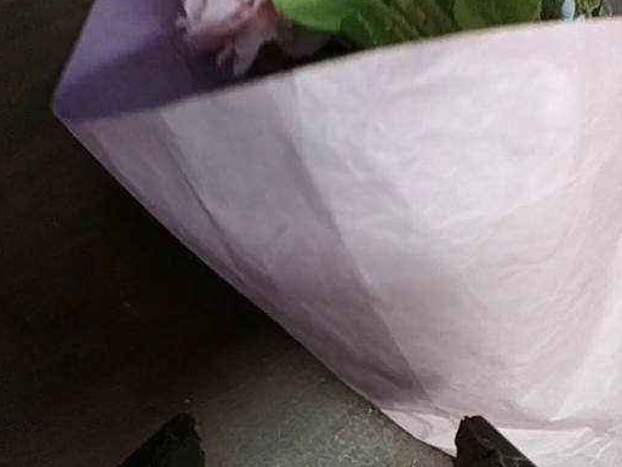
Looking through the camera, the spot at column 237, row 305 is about 15.7 centimetres away.
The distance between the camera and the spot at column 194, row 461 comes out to 8.9 centimetres.
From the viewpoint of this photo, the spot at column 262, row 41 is 13.8 centimetres away.
